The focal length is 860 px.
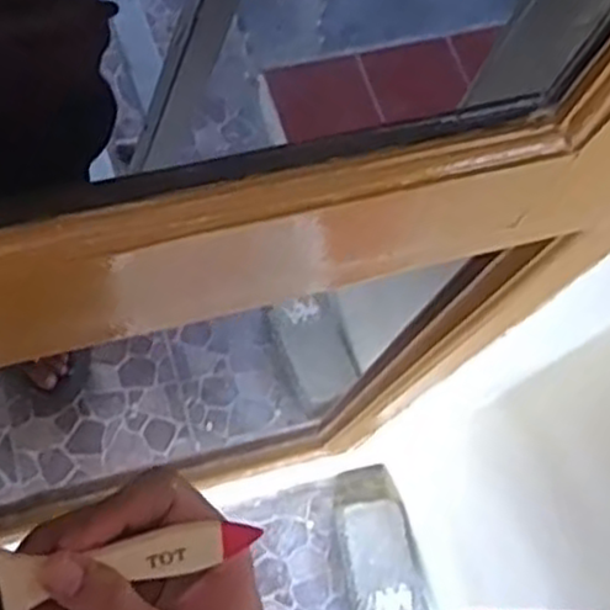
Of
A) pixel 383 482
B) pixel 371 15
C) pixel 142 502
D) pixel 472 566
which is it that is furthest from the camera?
pixel 371 15

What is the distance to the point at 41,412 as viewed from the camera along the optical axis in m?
1.512

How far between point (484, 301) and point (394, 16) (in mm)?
1576

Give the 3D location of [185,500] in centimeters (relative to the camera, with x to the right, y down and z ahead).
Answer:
(-4.7, 7.6, 33.5)

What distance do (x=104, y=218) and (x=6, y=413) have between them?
1.296 meters

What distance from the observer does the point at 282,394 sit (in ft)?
5.168

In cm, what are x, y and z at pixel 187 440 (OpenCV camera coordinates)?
(-20.8, 24.0, 152.3)

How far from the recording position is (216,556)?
33.0cm

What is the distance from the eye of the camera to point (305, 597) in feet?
4.805

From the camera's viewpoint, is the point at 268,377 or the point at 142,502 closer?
the point at 142,502

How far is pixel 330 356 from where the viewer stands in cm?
157.4

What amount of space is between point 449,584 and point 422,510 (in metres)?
0.136

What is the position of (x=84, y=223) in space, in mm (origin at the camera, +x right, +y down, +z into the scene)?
(-82, -30, 317)

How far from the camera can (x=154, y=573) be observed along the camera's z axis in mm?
324

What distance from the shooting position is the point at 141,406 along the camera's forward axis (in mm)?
1544

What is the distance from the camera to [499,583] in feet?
4.368

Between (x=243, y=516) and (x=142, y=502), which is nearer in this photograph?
(x=142, y=502)

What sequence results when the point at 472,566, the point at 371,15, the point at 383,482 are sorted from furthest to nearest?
the point at 371,15
the point at 383,482
the point at 472,566

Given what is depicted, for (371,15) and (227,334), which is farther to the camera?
(371,15)

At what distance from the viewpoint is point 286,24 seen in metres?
1.812

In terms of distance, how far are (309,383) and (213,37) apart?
29.24 inches

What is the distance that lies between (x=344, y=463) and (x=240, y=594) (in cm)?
125.2

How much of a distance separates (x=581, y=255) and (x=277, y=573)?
1.051 metres
